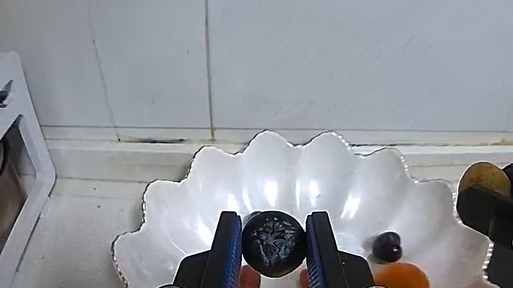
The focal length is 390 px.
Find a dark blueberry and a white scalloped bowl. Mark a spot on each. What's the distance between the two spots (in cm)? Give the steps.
Dark blueberry: at (271, 241), depth ≈ 11.8 cm
White scalloped bowl: at (176, 218), depth ≈ 30.7 cm
Offset in the image plane ≈ 8.9 cm
Depth offset = 30.7 - 11.8 = 18.9 cm
Total distance = √(offset in the image plane² + depth offset²) = √(8.9² + 18.9²) = 20.9 cm
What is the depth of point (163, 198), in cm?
30.5
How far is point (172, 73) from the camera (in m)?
0.357
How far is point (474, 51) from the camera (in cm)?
35.0
